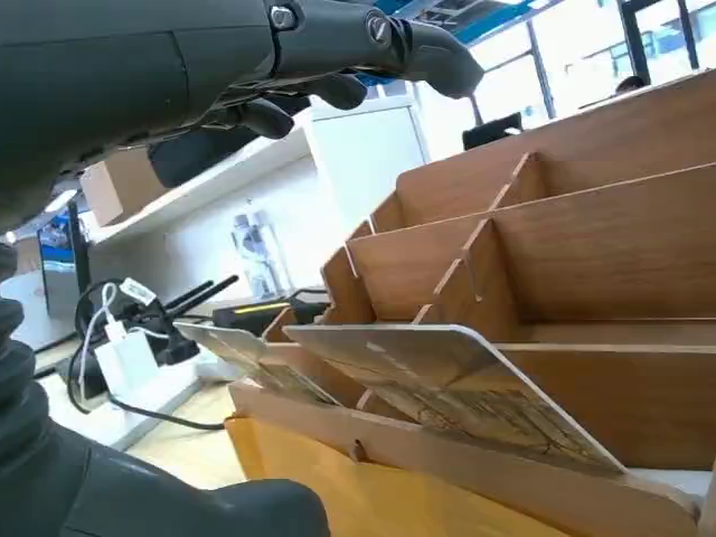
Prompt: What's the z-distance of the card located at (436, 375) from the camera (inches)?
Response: 3.3 inches

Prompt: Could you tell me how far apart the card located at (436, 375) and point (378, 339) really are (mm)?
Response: 12 millimetres

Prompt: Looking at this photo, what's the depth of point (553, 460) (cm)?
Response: 9.4 centimetres

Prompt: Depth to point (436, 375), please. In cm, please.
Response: 8.3 centimetres

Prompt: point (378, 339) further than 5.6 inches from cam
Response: no

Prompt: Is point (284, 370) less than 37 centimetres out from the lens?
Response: yes

